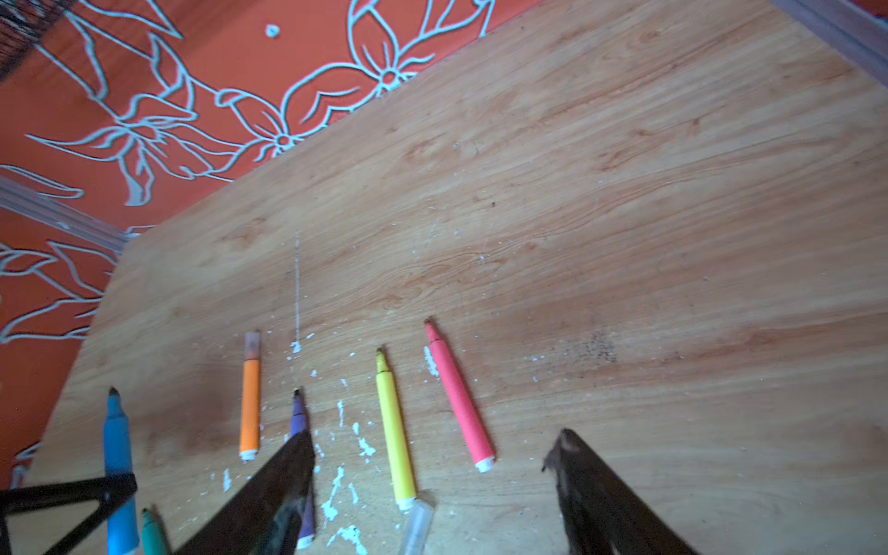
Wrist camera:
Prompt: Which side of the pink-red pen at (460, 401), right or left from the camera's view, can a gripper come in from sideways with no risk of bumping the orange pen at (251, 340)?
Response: right

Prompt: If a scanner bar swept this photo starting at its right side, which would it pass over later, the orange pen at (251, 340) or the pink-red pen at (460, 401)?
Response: the orange pen

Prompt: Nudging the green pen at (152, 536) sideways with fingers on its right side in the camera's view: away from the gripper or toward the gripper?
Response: away from the gripper

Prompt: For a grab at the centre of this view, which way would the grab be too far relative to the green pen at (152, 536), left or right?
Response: right

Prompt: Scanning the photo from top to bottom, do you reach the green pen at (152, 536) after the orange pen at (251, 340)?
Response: yes

